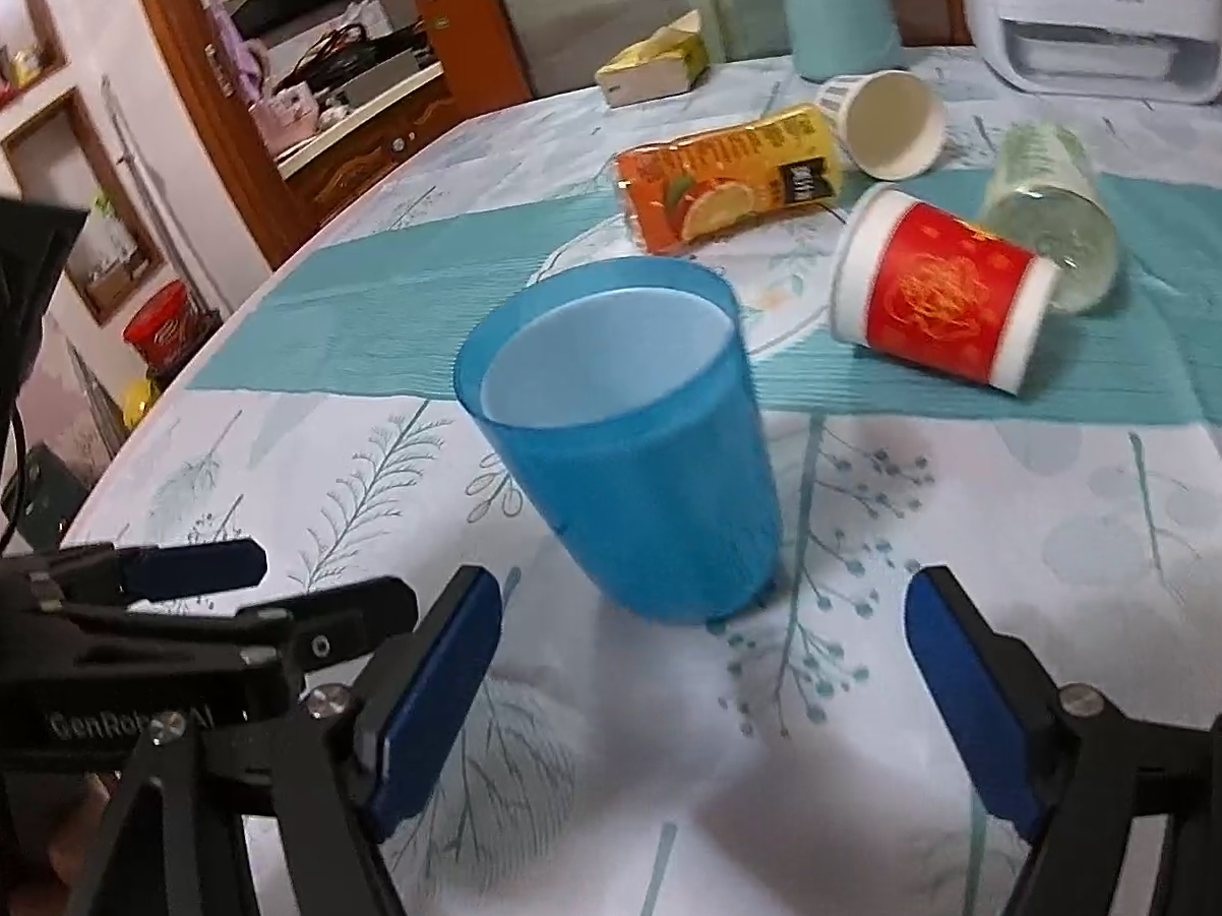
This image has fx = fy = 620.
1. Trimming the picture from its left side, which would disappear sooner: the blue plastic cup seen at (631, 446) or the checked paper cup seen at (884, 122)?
the blue plastic cup
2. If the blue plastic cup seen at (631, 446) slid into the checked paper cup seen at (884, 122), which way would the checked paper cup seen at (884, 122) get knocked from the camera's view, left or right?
right
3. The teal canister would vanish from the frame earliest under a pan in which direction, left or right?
left
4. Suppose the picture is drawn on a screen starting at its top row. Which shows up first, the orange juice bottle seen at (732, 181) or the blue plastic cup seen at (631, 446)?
the orange juice bottle
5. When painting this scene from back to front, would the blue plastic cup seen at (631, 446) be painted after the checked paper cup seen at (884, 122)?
yes
